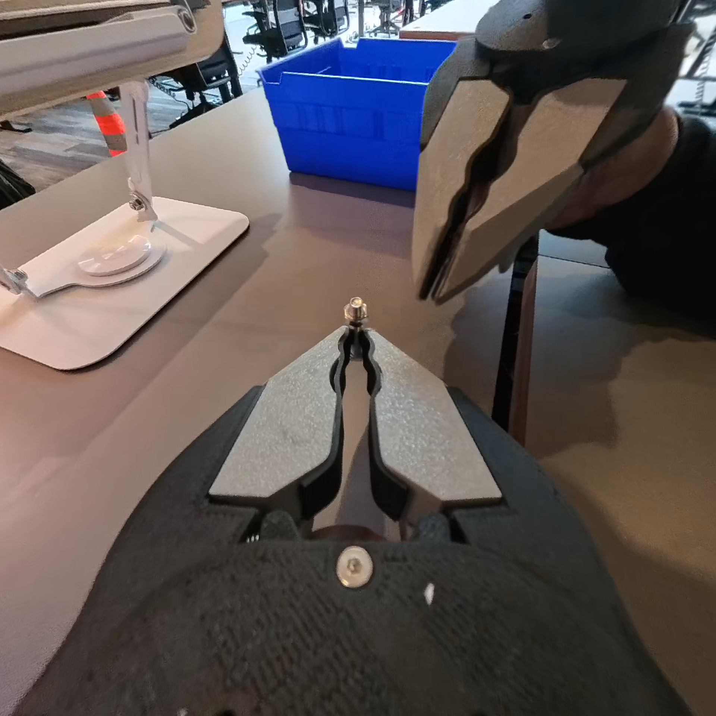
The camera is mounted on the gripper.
point column 640, row 330 range from camera = 0.229m
point column 533, row 93 distance from viewpoint = 0.132m
sensor-to-point column 297, row 16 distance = 2.928m
point column 34, row 24 depth value = 0.153m
depth at point column 568, row 5 = 0.124m
point column 314, row 199 depth (from camera) = 0.364m
Euclidean point column 297, row 16–point column 608, row 284 = 4.295m
point column 608, row 284 camera distance = 0.260m
